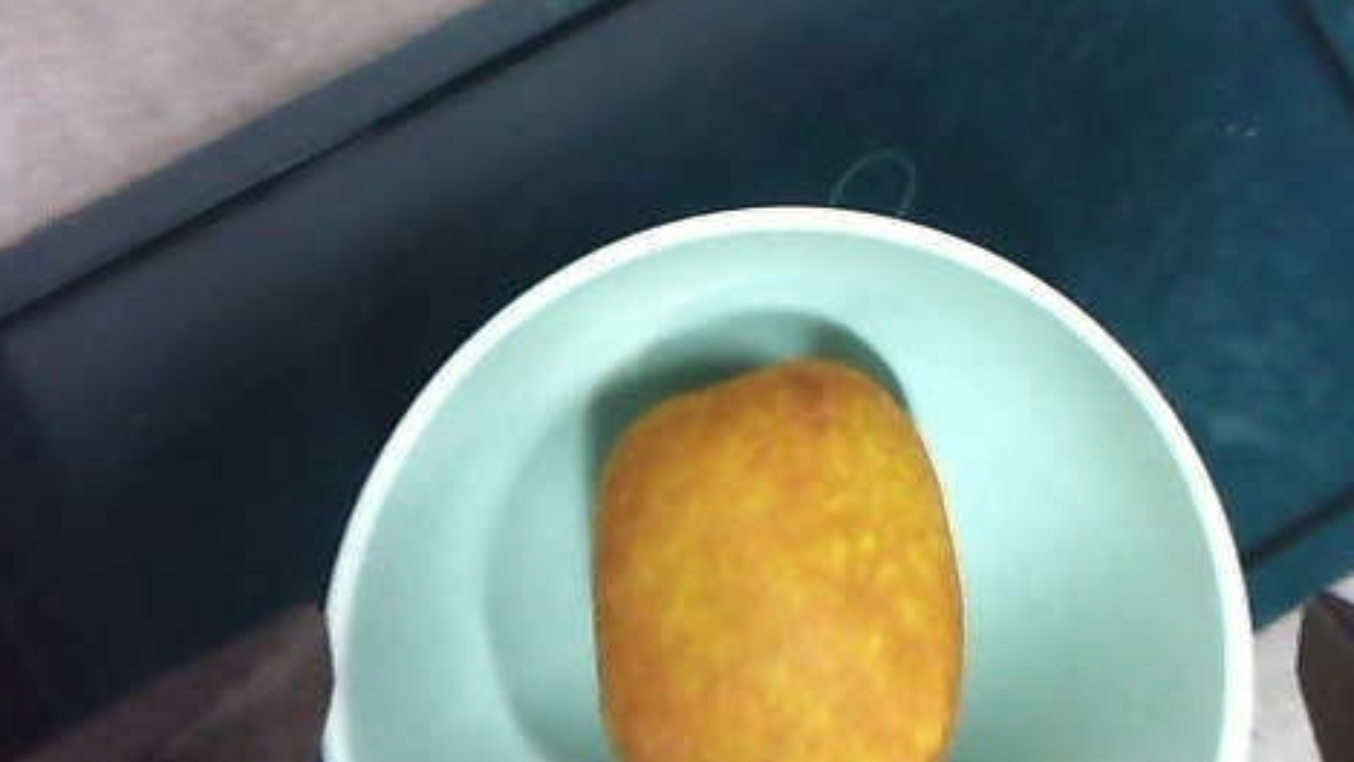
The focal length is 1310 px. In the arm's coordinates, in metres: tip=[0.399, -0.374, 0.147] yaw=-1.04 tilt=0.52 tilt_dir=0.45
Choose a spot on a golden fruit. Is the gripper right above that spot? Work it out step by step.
Golden fruit: pixel (775, 596)
Spot straight below the gripper: (810, 601)
Error right in the image ≈ -0.005 m
Error up in the image ≈ 0.002 m
Image right, in the arm's axes = (cos(yaw), sin(yaw)) = (cos(-1.04), sin(-1.04)) = (0.506, -0.862)
Image up, in the arm's axes = (-sin(yaw), cos(yaw)) = (0.862, 0.506)
Move = error right * image right + error up * image up = -0.005 * (0.506, -0.862) + 0.002 * (0.862, 0.506) = (-0.001, 0.005) m
Goal = tip + move = (0.399, -0.374) + (-0.001, 0.005) = (0.398, -0.369) m
Distance to move = sqrt((-0.001)^2 + 0.005^2) = 0.005 m
Lined up (within 0.02 m)? 0.005 < 0.02, so yes
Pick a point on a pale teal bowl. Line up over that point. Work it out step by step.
Pale teal bowl: pixel (1124, 578)
Spot straight below the gripper: (810, 601)
Error right in the image ≈ 0.047 m
Error up in the image ≈ 0.004 m
Image right, in the arm's axes = (cos(yaw), sin(yaw)) = (cos(-1.04), sin(-1.04)) = (0.506, -0.862)
Image up, in the arm's axes = (-sin(yaw), cos(yaw)) = (0.862, 0.506)
Move = error right * image right + error up * image up = 0.047 * (0.506, -0.862) + 0.004 * (0.862, 0.506) = (0.027, -0.038) m
Goal = tip + move = (0.399, -0.374) + (0.027, -0.038) = (0.426, -0.412) m
Distance to move = sqrt(0.027^2 + (-0.038)^2) = 0.047 m
Lined up before moving (within 0.02 m)? 0.047 >= 0.02, so no
